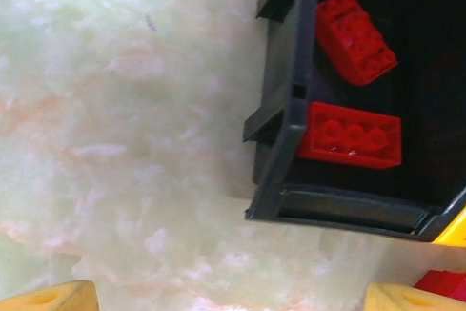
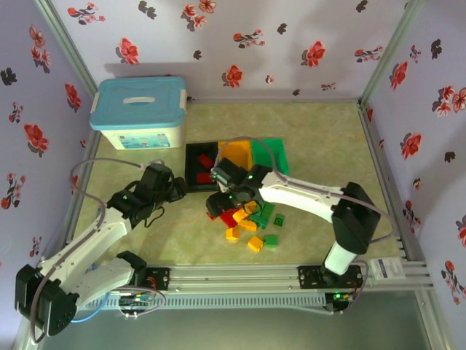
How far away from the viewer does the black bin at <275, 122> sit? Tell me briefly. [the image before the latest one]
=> The z-distance from the camera to the black bin at <275, 122> is 18.9 cm.
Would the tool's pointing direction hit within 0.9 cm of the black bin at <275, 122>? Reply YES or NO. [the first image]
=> NO
